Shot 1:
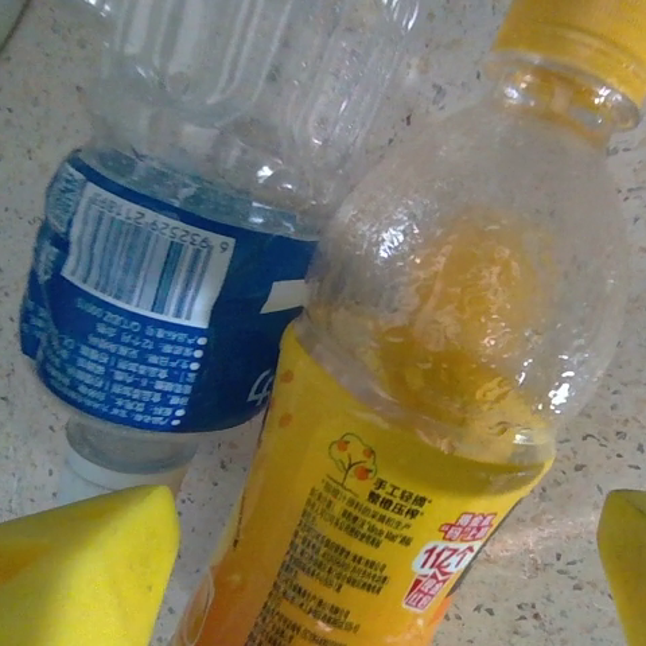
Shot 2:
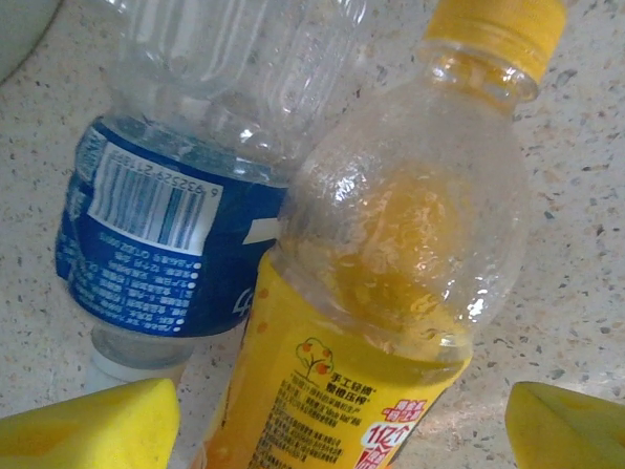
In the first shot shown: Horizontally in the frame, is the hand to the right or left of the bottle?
Right.

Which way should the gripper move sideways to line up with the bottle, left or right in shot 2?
Left.

